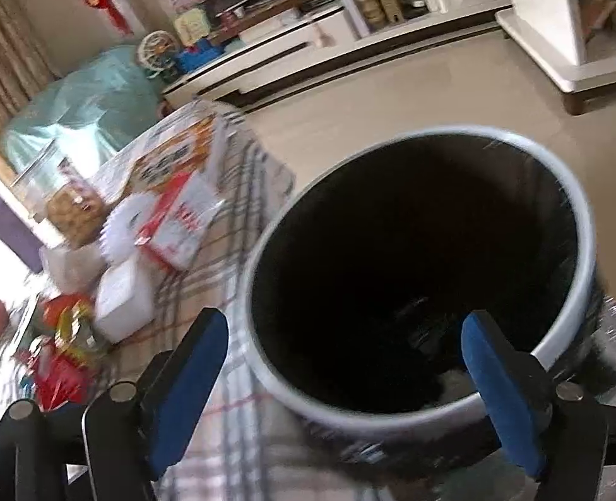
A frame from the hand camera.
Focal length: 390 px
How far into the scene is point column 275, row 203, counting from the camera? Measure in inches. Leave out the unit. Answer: 15
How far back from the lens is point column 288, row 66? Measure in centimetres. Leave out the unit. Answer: 174
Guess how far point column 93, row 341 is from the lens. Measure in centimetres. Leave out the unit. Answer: 29
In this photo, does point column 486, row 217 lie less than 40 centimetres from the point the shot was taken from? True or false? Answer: true
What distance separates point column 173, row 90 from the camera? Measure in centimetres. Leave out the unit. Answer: 196
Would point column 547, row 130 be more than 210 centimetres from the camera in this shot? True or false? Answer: false
